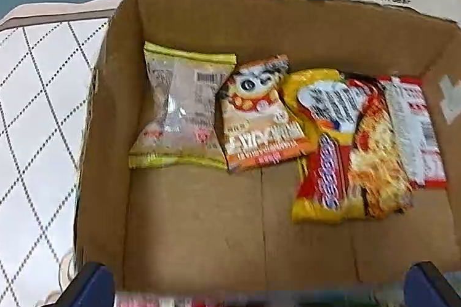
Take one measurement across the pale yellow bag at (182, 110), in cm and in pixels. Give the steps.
Actual size ≈ 10.8 cm
Endpoints: (178, 164), (188, 52)
Size in pixels = √((188 − 178)² + (164 − 52)²) = 112 px
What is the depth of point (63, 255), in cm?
30.1
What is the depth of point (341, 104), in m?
0.368
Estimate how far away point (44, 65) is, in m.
0.379
